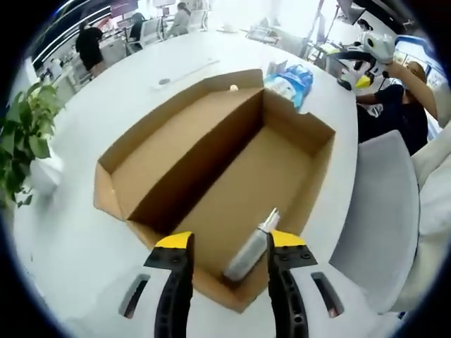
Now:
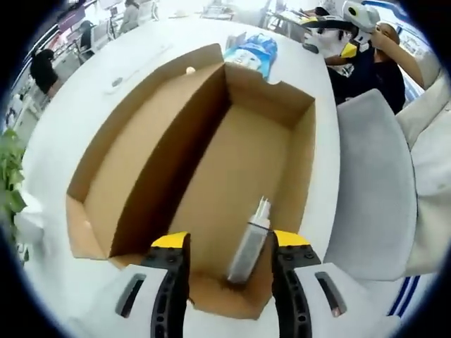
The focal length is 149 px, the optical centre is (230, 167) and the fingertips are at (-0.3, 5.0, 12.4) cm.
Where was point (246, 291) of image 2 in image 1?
[239, 288]
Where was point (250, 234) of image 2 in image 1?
[255, 238]
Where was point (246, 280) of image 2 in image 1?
[241, 278]
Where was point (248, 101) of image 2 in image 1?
[278, 125]
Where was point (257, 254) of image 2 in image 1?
[258, 256]
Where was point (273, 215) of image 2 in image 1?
[281, 227]
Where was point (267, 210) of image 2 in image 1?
[276, 221]
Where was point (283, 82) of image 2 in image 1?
[310, 113]
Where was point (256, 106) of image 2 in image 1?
[285, 131]
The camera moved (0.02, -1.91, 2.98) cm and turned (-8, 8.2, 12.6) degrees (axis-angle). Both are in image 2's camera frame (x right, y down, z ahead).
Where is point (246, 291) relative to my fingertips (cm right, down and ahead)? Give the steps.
In image 1: (239, 288)
Lens distortion: too large to triangulate
Depth ~ 13.0 cm
Right of the camera ~ 1.8 cm
Down from the camera ~ 14.6 cm
From the fingertips = (right, down, depth) - fingertips = (1.8, 14.6, 13.0) - (-0.3, 5.0, 12.4) = (2.1, 9.6, 0.6) cm
If I closed now, would that point be between the fingertips? no
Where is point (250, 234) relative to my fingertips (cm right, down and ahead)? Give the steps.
In image 1: (255, 238)
Lens distortion: small
Corrected for the turn = (255, 238) rotated by (8, -8.2, -12.6) degrees = (244, 209)
Shift in y = 209 - 234 = -25 px
Pixels from centre = 209 - 167 = 42 px
Depth = (focal length * move down - pixels from centre * move ahead) / shift = (149 * (-1.91) - 42 * 2.98) / (-25) = (-284.59 - 125.16) / (-25) = -409.75 / (-25) = 16.4 cm
Right of the camera ~ 2.3 cm
Down from the camera ~ 7.9 cm
From the fingertips = (right, down, depth) - fingertips = (2.3, 7.9, 16.4) - (-0.3, 5.0, 12.4) = (2.6, 2.9, 4.0) cm
If I closed now, would that point be between the fingertips? no
